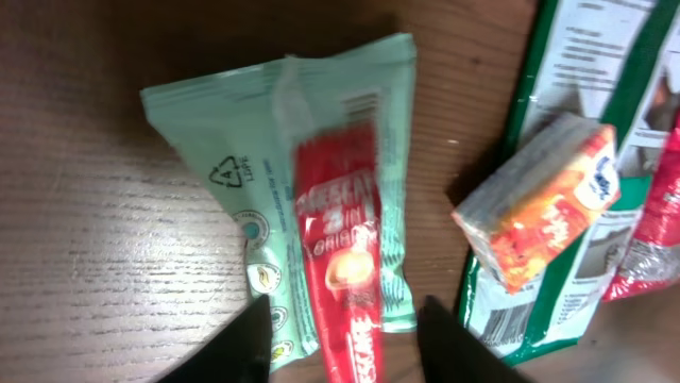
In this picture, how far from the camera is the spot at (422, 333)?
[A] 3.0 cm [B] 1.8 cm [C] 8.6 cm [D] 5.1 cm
[C] 8.6 cm
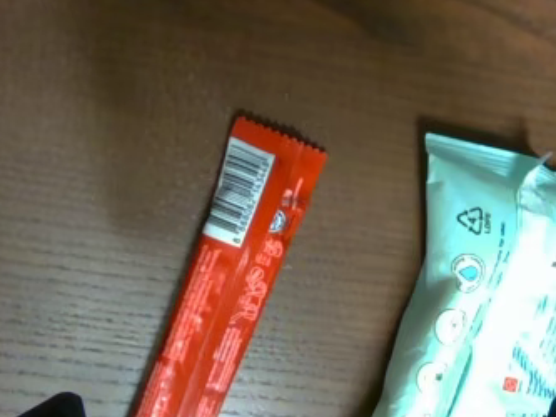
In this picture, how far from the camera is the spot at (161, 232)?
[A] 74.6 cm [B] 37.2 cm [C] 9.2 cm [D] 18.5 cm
[D] 18.5 cm
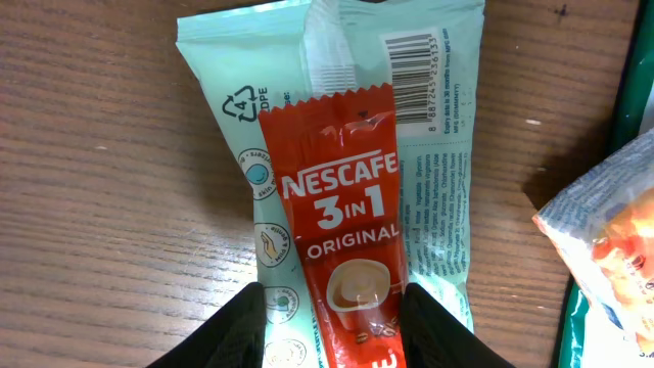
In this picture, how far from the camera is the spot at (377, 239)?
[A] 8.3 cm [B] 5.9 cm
[A] 8.3 cm
